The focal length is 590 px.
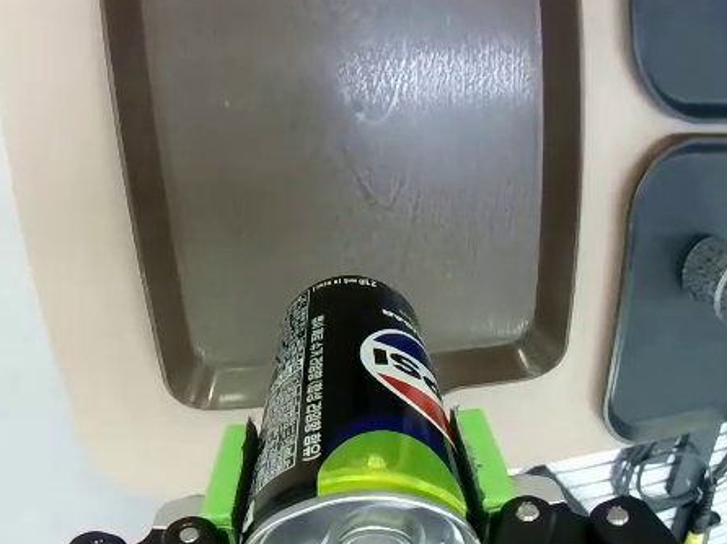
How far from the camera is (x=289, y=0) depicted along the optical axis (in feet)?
1.08

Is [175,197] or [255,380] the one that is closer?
[175,197]

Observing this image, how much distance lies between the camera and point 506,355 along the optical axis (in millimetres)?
431

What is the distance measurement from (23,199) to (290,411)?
0.32 meters

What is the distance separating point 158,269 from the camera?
1.215 ft

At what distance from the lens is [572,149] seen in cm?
36.4

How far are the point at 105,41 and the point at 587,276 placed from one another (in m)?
0.36

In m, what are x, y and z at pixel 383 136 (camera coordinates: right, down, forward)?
(0.014, -0.086, 0.366)

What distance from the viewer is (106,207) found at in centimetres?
36.6

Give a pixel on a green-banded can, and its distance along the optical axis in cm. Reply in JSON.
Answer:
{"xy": [352, 394], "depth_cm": 13.9}

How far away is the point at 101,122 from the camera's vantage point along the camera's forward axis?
13.54 inches

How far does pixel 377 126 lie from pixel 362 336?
227 mm

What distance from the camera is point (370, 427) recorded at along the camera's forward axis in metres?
0.13

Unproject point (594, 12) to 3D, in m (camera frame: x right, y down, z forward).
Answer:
(0.157, -0.172, 0.350)

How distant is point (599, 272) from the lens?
1.387 ft

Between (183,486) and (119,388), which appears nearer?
(119,388)

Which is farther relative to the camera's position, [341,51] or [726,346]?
[726,346]

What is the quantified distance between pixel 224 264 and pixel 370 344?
0.809ft
